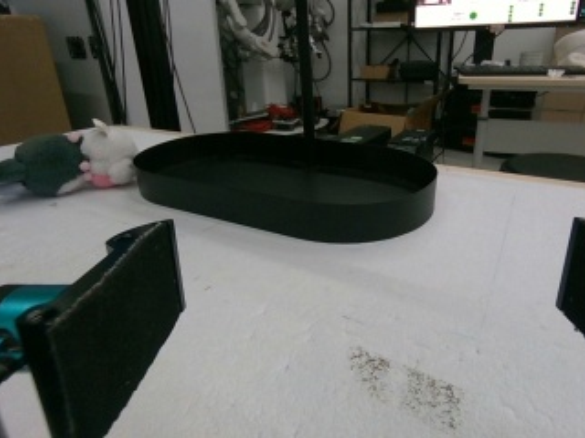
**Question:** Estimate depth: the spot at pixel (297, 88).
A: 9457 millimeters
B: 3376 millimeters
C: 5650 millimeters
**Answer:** B

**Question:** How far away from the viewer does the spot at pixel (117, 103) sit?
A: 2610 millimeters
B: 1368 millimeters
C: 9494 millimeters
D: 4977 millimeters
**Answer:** B

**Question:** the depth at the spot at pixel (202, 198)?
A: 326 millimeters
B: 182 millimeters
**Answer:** A

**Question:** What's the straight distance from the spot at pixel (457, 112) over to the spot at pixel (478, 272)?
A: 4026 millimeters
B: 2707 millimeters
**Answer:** B

